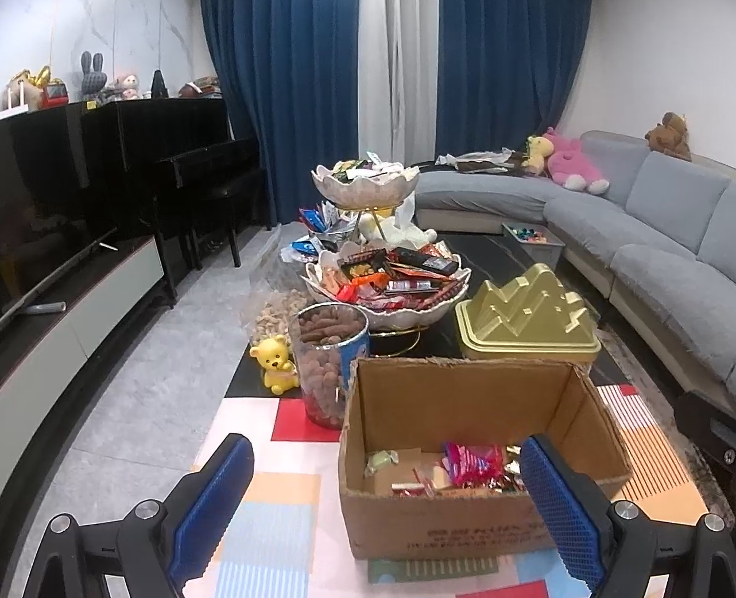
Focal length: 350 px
Q: Is the surface at (299, 225) located more distant from the camera compared to the surface at (387, 326)? True or false?
A: True.
Q: Is the surface at (342, 466) located more distant from the camera compared to the surface at (451, 184)? True or false?
A: False.
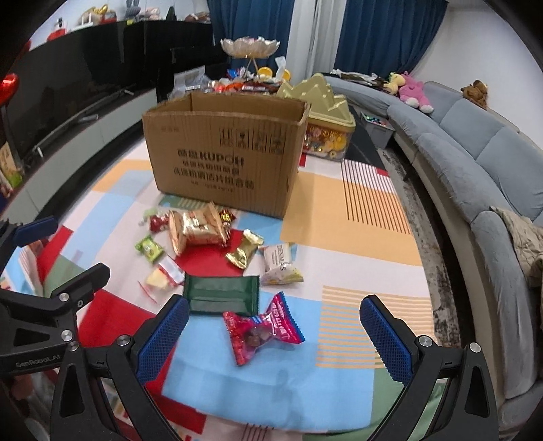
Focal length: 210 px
Q: Is the surface at (244, 234) located more distant from the camera compared to the surface at (223, 61)? True or false?
A: False.
Q: Is the surface at (273, 60) located more distant from the camera compared to the surface at (211, 328)? True or false?
A: True.
